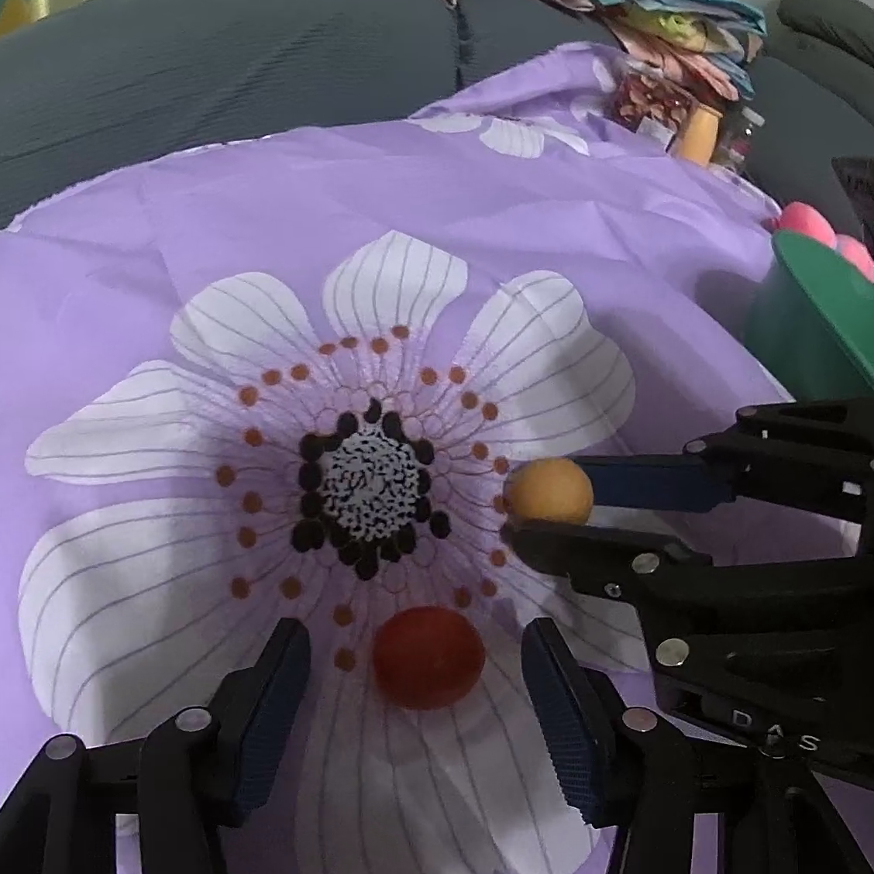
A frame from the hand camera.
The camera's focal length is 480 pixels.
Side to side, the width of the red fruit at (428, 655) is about 3 centimeters.
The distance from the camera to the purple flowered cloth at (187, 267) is 20 centimeters.
